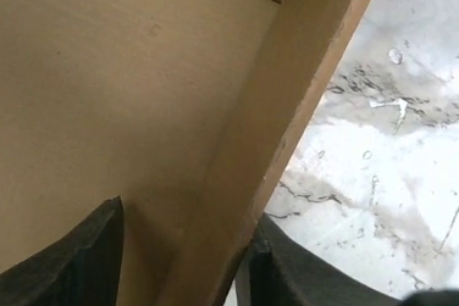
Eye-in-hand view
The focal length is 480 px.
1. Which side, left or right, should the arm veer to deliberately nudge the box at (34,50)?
Left.
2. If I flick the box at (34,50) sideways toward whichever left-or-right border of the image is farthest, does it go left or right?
Right.
